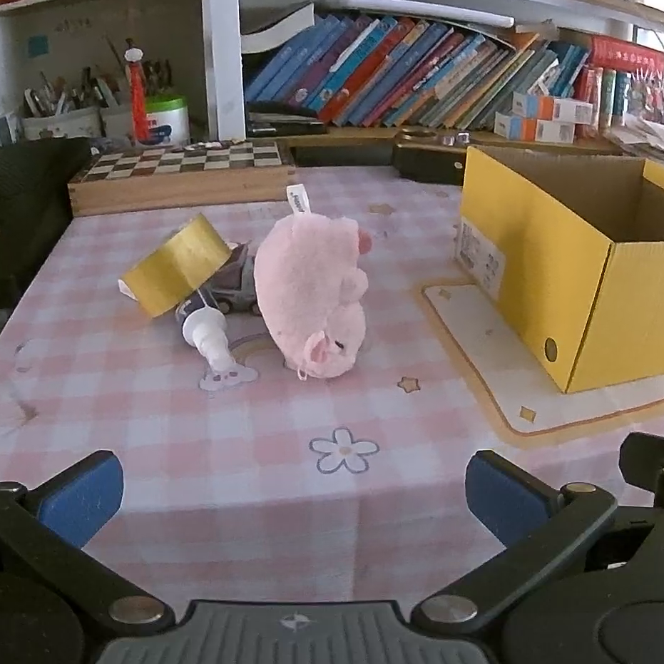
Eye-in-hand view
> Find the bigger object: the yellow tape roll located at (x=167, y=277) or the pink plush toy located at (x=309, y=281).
the pink plush toy
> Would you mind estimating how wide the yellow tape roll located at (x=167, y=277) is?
approximately 4.2 cm
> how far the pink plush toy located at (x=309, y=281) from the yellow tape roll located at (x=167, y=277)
approximately 11.9 cm
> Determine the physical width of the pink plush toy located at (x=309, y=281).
approximately 6.9 cm
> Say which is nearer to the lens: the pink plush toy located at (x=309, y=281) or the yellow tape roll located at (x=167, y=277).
the pink plush toy
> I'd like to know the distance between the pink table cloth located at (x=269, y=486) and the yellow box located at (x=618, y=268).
approximately 25.3 cm
